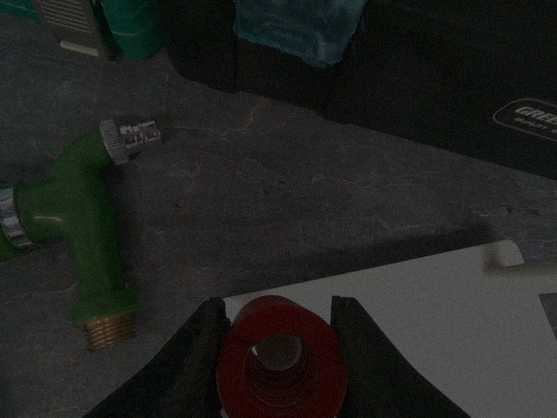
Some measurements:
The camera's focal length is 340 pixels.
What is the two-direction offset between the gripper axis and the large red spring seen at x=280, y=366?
Translate 2 millimeters to the left and 15 millimeters down.
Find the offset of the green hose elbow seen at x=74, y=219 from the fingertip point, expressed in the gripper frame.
Should be 96 millimeters to the left, 3 millimeters up and 63 millimeters forward.
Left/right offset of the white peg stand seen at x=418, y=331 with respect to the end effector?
My estimate is 62 millimeters to the right.
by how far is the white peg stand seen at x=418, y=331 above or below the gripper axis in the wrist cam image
Roughly 48 millimeters down.
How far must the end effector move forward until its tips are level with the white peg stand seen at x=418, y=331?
Something like 49 millimeters.
